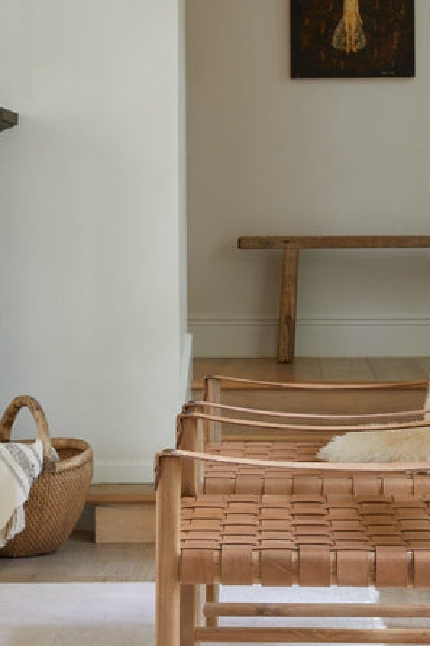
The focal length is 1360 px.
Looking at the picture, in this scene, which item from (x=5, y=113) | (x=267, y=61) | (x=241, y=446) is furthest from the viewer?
(x=267, y=61)

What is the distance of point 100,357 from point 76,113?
0.79 m

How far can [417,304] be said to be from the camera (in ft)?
21.3

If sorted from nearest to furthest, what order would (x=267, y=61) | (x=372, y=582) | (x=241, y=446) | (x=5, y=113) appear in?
1. (x=372, y=582)
2. (x=241, y=446)
3. (x=5, y=113)
4. (x=267, y=61)

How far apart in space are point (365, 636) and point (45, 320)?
2259 mm

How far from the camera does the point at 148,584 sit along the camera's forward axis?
3789 millimetres

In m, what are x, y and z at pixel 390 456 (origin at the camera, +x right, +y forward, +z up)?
(0.40, 3.10, -0.30)

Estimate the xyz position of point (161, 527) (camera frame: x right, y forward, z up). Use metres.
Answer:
(-0.08, 2.23, -0.33)

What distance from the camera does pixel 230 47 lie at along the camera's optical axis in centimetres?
641

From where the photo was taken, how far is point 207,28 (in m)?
6.40

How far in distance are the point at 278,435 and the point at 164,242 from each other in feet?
2.94

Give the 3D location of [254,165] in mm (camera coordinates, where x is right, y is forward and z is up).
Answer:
(186, 6480, 752)

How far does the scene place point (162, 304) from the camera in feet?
14.5

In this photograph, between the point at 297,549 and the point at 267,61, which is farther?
the point at 267,61

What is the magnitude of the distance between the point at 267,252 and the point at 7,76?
7.82ft

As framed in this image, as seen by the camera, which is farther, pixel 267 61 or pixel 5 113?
pixel 267 61

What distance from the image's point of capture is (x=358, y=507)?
260cm

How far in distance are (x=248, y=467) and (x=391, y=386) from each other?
2.44 ft

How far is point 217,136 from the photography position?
21.2 ft

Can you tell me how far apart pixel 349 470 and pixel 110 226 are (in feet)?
7.68

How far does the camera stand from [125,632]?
131 inches

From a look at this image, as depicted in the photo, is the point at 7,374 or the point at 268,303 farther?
the point at 268,303

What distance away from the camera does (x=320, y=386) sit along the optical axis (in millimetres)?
3117
